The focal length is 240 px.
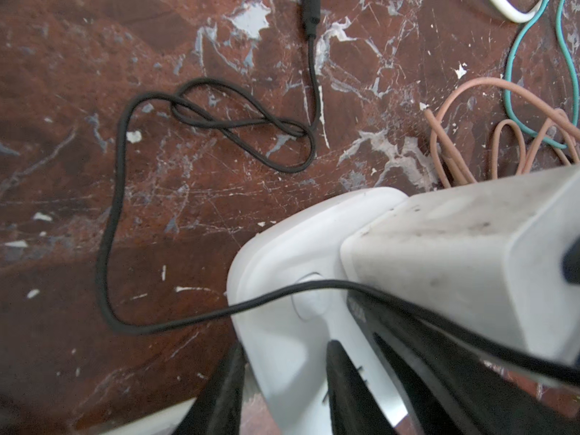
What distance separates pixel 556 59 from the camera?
237 millimetres

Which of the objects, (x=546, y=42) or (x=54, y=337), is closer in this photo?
(x=54, y=337)

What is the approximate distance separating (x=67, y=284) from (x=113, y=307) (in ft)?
0.059

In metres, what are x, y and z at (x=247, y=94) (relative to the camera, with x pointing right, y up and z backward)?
(-0.020, 0.053, -0.112)

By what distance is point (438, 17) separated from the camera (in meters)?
0.174

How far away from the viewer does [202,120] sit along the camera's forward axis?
0.111 metres

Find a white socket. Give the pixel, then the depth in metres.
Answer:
(297, 256), 0.097 metres

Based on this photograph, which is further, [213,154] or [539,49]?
[539,49]

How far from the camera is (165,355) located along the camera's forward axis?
0.103 m

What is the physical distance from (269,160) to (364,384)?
9.1cm

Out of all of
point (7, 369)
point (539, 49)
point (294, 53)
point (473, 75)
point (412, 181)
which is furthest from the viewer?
point (539, 49)

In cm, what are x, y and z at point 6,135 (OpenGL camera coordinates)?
(-10.0, 2.7, -8.4)

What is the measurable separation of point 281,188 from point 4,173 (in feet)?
0.343

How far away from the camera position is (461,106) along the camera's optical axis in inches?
7.15

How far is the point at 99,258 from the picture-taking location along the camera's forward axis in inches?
3.70

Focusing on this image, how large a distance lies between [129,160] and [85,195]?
0.020 meters

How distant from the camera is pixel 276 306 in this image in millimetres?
93

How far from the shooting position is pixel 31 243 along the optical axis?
0.086 meters

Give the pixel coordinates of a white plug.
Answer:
[466, 256]
